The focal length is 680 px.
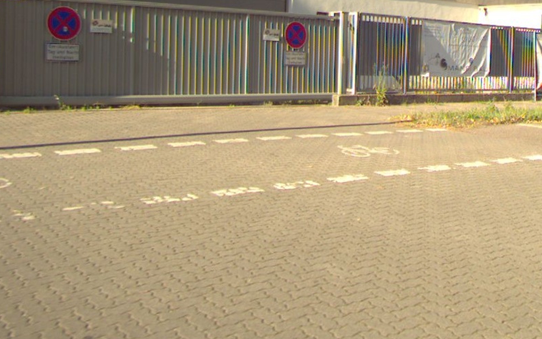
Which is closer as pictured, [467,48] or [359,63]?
[359,63]

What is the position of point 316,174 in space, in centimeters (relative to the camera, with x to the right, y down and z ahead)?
(51, 5, 758)

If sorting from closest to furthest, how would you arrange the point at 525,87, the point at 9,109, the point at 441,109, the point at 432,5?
the point at 9,109 < the point at 441,109 < the point at 525,87 < the point at 432,5

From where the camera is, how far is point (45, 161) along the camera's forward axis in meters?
7.96

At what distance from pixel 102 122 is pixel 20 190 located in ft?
14.6

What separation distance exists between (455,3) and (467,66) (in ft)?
23.5

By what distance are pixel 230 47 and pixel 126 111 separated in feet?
10.3

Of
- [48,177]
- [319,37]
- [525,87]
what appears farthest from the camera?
[525,87]

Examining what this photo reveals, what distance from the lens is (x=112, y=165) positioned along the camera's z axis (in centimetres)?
775

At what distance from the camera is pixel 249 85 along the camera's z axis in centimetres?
1473

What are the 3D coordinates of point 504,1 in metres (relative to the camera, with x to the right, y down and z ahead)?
(9.09, -6.24, 25.18)

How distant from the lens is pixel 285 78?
15186 millimetres

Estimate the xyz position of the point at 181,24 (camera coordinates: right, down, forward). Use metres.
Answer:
(-1.79, -2.81, 13.75)

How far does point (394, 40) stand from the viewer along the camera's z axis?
16096mm

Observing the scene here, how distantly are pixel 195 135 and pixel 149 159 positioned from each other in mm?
1896

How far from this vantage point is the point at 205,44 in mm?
14084

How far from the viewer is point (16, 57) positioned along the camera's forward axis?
1230cm

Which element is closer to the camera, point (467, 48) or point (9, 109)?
point (9, 109)

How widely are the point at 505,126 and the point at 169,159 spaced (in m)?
6.70

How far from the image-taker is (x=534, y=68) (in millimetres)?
19208

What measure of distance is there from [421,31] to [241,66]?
4.93 m

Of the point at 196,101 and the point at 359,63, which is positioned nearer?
the point at 196,101

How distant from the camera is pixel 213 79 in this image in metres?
14.3
